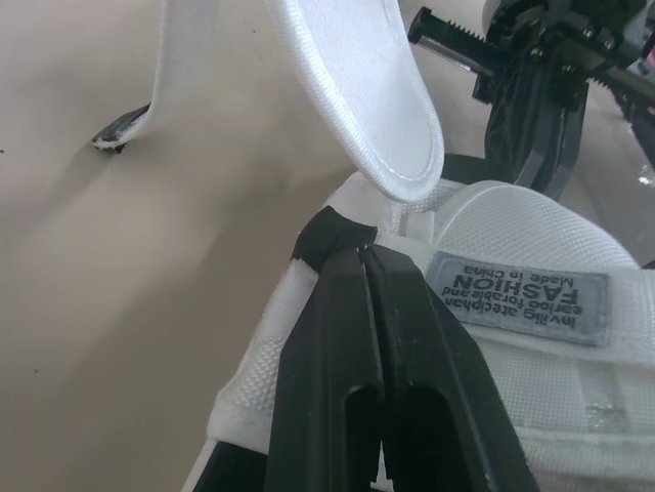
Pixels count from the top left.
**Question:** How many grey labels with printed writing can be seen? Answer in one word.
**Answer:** One

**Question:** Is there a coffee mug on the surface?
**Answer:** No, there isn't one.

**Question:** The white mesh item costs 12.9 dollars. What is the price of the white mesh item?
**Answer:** 12.9 dollars

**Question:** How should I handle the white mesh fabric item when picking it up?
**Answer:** Grip it gently by a sturdy edge so the mesh doesn't snag or stretch.

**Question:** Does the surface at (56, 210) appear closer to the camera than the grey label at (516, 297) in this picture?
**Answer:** nope

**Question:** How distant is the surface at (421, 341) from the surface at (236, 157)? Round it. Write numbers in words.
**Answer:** four inches

